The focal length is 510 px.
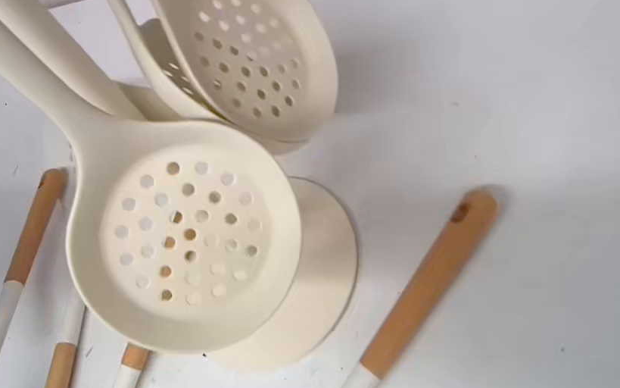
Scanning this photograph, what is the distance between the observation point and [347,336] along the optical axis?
1.081 ft

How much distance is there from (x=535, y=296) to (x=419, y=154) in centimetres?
12.1

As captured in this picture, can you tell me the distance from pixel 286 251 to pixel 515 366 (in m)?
0.146

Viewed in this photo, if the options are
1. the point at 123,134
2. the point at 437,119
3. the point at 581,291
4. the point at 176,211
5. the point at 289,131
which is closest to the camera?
the point at 123,134

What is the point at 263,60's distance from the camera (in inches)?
10.76

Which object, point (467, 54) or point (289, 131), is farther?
point (467, 54)

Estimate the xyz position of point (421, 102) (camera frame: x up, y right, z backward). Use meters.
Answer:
(0.065, 0.083, -0.396)

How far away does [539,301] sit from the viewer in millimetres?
301

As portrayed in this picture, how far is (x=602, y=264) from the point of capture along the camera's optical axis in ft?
0.983

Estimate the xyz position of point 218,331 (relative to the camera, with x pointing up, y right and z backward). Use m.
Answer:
(-0.062, -0.045, -0.243)

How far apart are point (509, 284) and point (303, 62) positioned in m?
0.172

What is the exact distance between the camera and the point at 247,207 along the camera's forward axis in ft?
0.791

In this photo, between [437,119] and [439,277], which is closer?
[439,277]

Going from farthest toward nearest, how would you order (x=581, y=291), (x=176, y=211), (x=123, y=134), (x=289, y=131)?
(x=581, y=291)
(x=289, y=131)
(x=176, y=211)
(x=123, y=134)

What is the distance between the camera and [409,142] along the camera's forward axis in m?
0.383

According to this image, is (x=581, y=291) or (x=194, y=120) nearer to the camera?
(x=194, y=120)

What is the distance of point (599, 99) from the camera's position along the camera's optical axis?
0.348 meters

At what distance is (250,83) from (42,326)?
30.2cm

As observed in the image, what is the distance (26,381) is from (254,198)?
0.296 metres

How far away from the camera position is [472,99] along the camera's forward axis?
381 millimetres

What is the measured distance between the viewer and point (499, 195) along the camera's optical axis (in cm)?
34.0

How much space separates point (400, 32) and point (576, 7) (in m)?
0.128

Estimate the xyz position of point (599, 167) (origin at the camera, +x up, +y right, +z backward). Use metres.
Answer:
(0.015, 0.177, -0.327)
